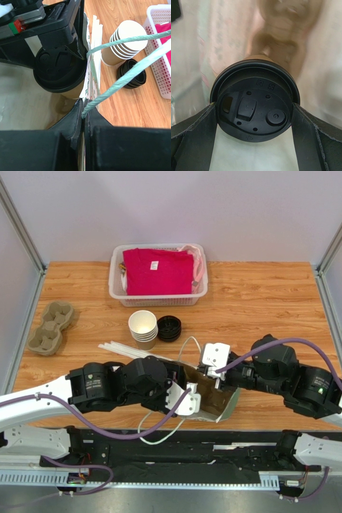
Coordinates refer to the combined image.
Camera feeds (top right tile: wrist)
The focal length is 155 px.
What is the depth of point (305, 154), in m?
0.10
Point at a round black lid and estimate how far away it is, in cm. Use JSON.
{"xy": [255, 103], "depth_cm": 13.7}
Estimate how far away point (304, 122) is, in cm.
10.1
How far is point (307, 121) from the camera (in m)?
0.10
